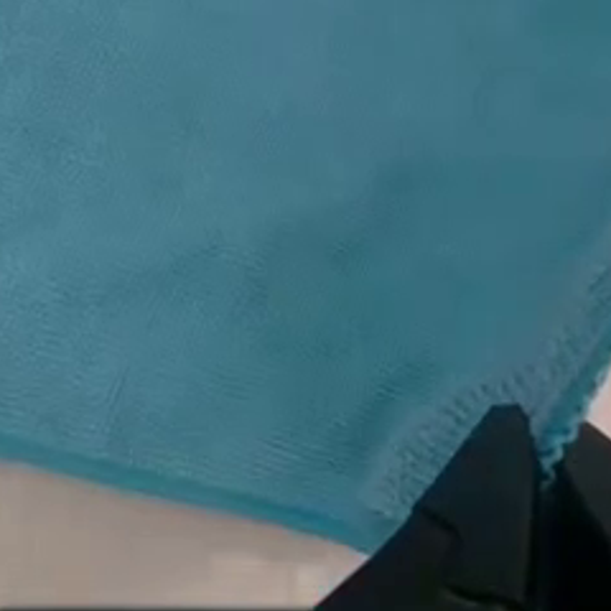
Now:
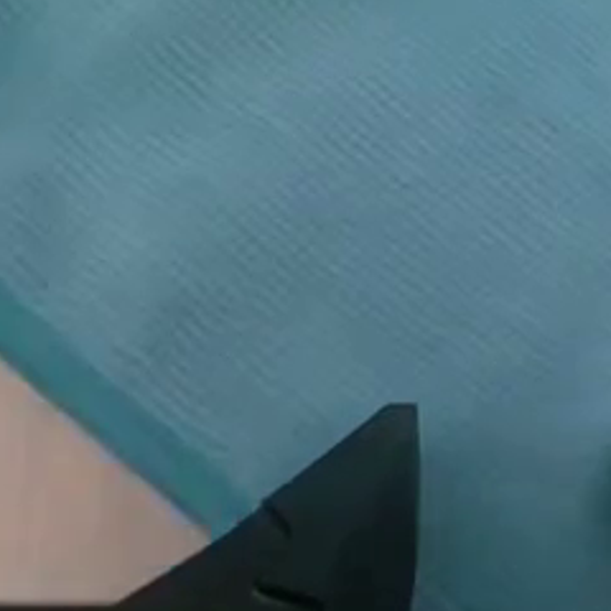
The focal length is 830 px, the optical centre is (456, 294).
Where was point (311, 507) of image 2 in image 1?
on the gripper
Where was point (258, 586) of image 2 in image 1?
on the gripper
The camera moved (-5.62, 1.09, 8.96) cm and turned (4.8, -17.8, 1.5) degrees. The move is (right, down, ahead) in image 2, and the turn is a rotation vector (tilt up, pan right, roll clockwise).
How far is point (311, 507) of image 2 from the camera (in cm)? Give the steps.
Match in image 1: it moves with the camera, so can't triangulate
Depth ≈ 7.4 cm
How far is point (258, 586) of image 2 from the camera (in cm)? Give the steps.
Match in image 1: it moves with the camera, so can't triangulate
Depth ≈ 6.0 cm
